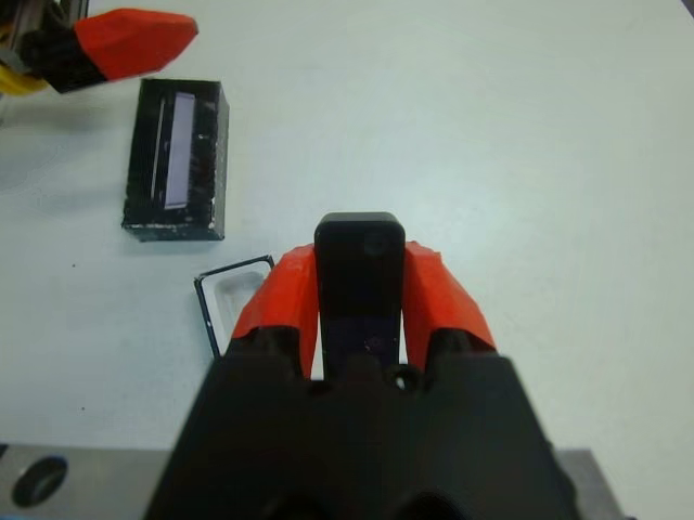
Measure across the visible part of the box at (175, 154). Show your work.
Physical span ≈ 10.8 cm
Edge pixels: (172, 240), (178, 80)
Apparent span = √((178 − 172)² + (240 − 80)²) = 160 px
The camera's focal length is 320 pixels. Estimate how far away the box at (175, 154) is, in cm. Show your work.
Distance = focal length × physical span ÷ apparent span = 320 × 10.8 ÷ 160 = 21.6 cm
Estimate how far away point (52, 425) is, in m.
0.182
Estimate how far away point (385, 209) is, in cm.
24.3
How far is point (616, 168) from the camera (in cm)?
28.4
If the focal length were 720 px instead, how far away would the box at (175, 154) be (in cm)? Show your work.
Distance = focal length × physical span ÷ apparent span = 720 × 10.8 ÷ 160 = 48.6 cm
